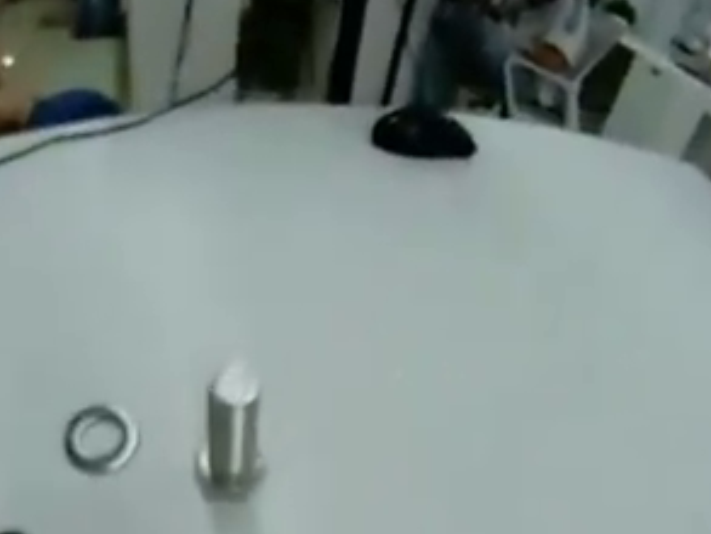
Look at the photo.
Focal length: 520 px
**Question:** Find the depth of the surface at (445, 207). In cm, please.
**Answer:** 43.0cm

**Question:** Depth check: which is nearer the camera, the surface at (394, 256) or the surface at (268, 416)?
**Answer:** the surface at (268, 416)

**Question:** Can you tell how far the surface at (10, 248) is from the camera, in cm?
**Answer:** 29.5cm

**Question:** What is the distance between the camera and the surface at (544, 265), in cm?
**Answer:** 40.1cm

